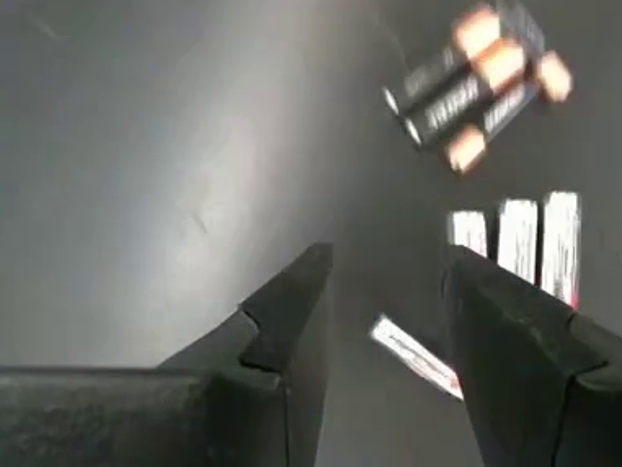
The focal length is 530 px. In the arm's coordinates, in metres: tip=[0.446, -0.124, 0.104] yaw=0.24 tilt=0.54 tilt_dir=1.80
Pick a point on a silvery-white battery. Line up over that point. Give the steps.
Silvery-white battery: at (519, 213)
Spot straight below the gripper: (364, 275)
Error right in the picture ≈ 0.057 m
Error up in the picture ≈ 0.022 m
Picture right, in the arm's axes = (cos(yaw), sin(yaw)) = (cos(0.24), sin(0.24)) = (0.971, 0.238)
Picture up, in the arm's axes = (-sin(yaw), cos(yaw)) = (-0.238, 0.971)
Move = error right * picture right + error up * picture up = 0.057 * (0.971, 0.238) + 0.022 * (-0.238, 0.971) = (0.050, 0.035) m
Goal = tip + move = (0.446, -0.124) + (0.050, 0.035) = (0.496, -0.089) m
Length of the move = sqrt(0.050^2 + 0.035^2) = 0.061 m
Lined up to begin with (within 0.02 m)? 0.061 >= 0.02, so no
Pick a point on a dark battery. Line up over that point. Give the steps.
Dark battery: at (498, 67)
Spot straight below the gripper: (364, 275)
Error right in the picture ≈ 0.049 m
Error up in the picture ≈ 0.073 m
Picture right, in the arm's axes = (cos(yaw), sin(yaw)) = (cos(0.24), sin(0.24)) = (0.971, 0.238)
Picture up, in the arm's axes = (-sin(yaw), cos(yaw)) = (-0.238, 0.971)
Move = error right * picture right + error up * picture up = 0.049 * (0.971, 0.238) + 0.073 * (-0.238, 0.971) = (0.030, 0.083) m
Goal = tip + move = (0.446, -0.124) + (0.030, 0.083) = (0.476, -0.041) m
Length of the move = sqrt(0.030^2 + 0.083^2) = 0.088 m
Lined up to begin with (within 0.02 m)? 0.088 >= 0.02, so no
